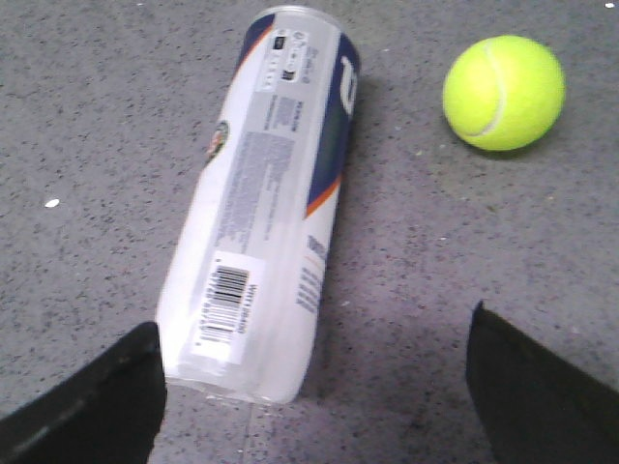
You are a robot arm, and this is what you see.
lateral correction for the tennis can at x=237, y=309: 32 millimeters to the left
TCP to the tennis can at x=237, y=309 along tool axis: 72 millimeters
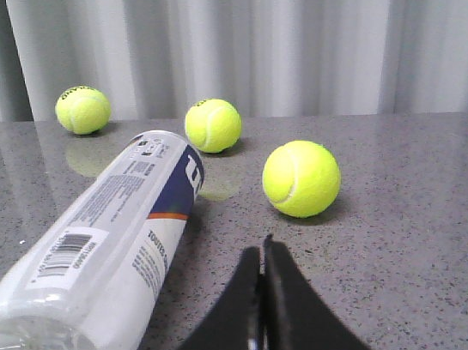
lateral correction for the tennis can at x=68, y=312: 85 millimeters to the left
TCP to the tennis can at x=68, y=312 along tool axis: 50 millimeters
